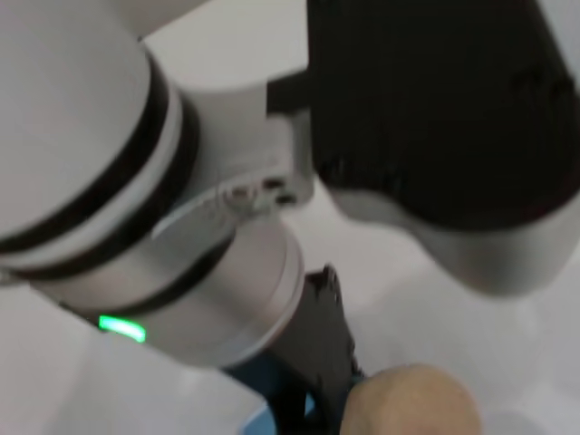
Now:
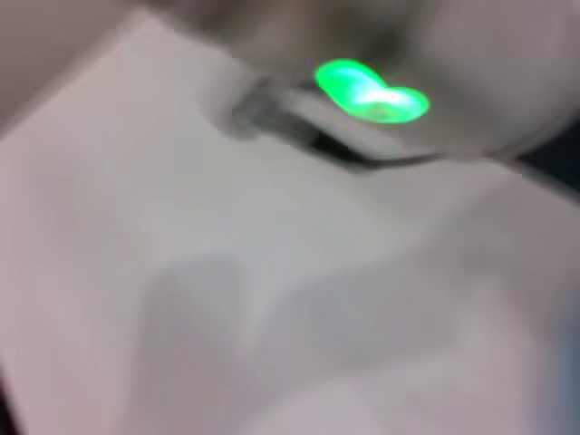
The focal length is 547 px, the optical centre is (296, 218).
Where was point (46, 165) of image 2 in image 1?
out of view
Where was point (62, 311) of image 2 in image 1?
out of view
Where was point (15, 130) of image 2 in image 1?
out of view
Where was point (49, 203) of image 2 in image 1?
out of view
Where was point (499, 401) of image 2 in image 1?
out of view
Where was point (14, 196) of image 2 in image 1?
out of view
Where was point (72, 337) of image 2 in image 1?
out of view
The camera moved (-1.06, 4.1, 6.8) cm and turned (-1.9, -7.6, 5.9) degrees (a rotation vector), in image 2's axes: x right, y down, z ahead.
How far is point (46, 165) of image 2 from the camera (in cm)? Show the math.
Same point in image 1: out of view, so can't triangulate
Depth ≈ 48.6 cm
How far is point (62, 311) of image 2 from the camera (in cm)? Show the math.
Same point in image 1: out of view, so can't triangulate
Depth ≈ 40.0 cm
